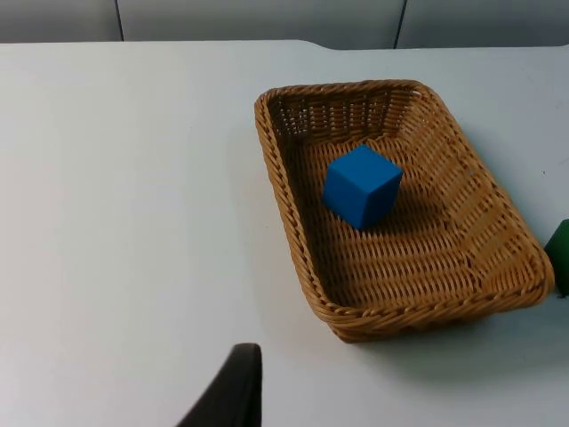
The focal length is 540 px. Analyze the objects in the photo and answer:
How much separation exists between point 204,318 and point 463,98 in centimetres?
45.2

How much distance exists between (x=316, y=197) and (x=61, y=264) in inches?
9.72

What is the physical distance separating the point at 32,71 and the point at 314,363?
0.520 m

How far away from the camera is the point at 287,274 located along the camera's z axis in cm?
49.6

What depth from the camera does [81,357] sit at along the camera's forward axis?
0.431 metres

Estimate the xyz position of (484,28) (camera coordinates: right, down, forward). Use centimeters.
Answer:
(30.2, -29.8, 84.4)

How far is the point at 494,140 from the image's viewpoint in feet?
2.124

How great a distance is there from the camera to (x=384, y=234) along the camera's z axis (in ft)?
1.718

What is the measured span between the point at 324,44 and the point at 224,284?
495 mm

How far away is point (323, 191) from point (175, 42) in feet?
1.154

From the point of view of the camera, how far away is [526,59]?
780 millimetres

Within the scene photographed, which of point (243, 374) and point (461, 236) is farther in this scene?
point (461, 236)

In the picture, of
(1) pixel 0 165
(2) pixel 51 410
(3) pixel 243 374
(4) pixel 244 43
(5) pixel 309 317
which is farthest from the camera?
(4) pixel 244 43

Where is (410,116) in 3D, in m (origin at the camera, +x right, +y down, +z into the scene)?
(0.136, -0.118, 0.607)

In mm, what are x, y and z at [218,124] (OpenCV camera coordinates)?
(-81, -115, 639)

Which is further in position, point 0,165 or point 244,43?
point 244,43

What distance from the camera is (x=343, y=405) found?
1.367 feet

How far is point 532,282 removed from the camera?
16.56 inches

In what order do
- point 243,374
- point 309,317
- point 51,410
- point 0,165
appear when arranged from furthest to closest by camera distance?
point 0,165, point 309,317, point 51,410, point 243,374

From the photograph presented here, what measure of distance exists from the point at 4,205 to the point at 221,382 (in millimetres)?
484

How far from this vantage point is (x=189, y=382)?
0.421m

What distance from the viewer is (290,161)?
1.930 feet

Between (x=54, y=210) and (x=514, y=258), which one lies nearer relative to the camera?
(x=514, y=258)
